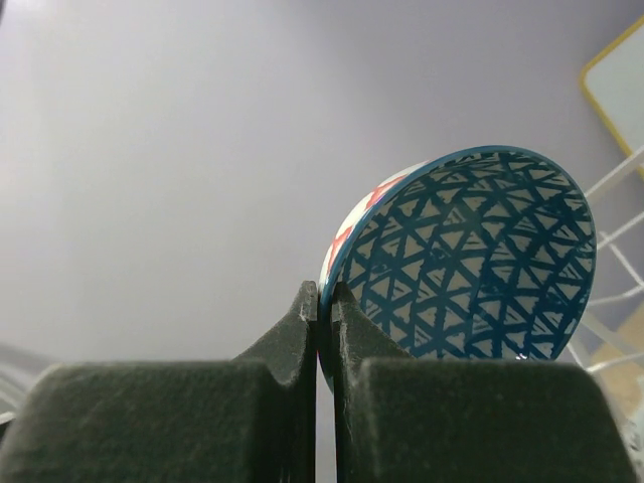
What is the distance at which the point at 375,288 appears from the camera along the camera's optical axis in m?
0.18

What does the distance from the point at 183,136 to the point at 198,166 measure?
0.149 feet

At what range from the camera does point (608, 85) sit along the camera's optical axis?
419mm

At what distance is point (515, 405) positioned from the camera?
0.106ft

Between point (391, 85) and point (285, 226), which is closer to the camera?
point (391, 85)

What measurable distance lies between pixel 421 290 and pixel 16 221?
0.72 metres

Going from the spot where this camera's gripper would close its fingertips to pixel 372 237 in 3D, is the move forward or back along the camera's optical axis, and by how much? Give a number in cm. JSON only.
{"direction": "forward", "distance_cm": 2.1}

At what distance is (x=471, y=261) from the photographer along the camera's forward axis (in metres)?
0.19

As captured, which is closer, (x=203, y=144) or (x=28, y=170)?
(x=203, y=144)

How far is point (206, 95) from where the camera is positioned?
20.73 inches

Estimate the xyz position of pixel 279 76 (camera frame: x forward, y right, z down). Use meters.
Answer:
(0.504, -0.063, -0.218)

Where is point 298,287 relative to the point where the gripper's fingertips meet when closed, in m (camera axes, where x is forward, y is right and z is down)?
(0.425, -0.043, 0.043)

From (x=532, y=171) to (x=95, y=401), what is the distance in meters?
0.17

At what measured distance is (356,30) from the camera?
47.4 centimetres

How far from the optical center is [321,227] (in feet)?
1.79

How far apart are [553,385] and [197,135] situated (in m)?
0.57

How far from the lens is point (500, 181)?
0.550 feet

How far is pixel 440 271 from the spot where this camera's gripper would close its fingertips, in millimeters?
65

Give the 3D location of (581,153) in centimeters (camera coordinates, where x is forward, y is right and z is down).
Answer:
(46.0, 29.8, -11.0)

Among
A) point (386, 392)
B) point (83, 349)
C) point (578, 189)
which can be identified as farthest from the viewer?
point (83, 349)

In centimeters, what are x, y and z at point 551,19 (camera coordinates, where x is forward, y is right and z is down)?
(43.4, 24.9, -25.3)

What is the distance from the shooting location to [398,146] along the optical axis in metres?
0.50

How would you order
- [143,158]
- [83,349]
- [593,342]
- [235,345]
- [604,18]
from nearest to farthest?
[604,18]
[593,342]
[143,158]
[235,345]
[83,349]

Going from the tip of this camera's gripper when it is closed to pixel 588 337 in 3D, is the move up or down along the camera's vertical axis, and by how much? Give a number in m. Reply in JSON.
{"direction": "down", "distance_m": 0.101}

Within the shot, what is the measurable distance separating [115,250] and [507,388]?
681mm

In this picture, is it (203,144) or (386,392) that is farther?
(203,144)

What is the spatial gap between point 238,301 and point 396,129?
33.6 centimetres
